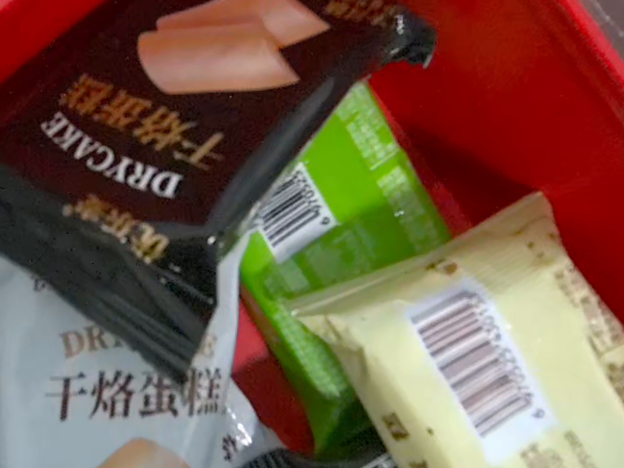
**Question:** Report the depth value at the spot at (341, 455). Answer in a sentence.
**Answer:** The spot at (341, 455) sits about 13.1 cm away.

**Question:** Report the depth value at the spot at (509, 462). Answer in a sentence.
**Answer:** The spot at (509, 462) sits about 11.8 cm away.

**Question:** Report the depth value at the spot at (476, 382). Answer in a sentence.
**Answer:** The spot at (476, 382) sits about 12.0 cm away.

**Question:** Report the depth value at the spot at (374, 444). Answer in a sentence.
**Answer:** The spot at (374, 444) sits about 13.0 cm away.

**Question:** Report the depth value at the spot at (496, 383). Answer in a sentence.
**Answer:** The spot at (496, 383) sits about 12.1 cm away.

